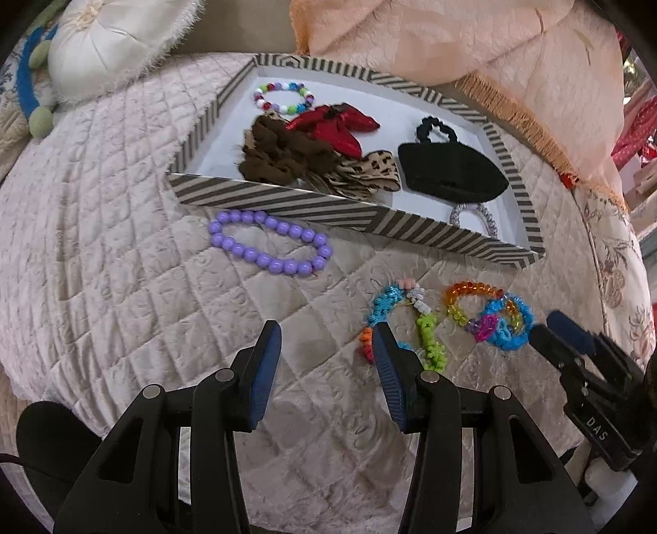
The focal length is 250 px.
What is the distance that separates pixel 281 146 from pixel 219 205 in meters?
0.06

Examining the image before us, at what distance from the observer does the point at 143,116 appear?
0.21 m

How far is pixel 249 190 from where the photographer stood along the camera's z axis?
0.15m

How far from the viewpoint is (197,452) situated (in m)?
0.04

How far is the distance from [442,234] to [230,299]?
0.504 feet

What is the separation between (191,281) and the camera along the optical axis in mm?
149

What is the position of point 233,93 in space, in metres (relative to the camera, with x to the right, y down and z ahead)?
(-0.095, -0.183, 0.204)

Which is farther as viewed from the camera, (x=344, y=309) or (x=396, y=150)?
(x=396, y=150)

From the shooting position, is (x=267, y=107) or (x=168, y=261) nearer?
(x=168, y=261)

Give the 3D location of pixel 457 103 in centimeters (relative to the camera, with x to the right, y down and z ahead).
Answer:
(18.1, -22.7, 25.7)

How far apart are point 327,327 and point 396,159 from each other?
0.17 m

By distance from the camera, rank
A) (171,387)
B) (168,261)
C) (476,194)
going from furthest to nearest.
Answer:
1. (476,194)
2. (168,261)
3. (171,387)

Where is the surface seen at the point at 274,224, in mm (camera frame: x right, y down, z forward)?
(-35, -31, 170)

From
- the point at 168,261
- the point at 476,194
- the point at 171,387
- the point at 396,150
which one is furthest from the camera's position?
the point at 396,150

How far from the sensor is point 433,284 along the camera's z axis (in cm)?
18.1

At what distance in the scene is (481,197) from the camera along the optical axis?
0.20 metres

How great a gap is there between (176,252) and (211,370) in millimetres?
84

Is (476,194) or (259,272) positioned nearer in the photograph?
(259,272)

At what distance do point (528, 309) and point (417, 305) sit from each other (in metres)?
0.13

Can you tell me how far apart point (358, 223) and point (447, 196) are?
10.3 centimetres

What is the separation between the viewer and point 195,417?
0.06m

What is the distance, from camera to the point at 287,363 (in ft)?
0.46

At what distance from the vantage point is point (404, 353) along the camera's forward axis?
9.1cm
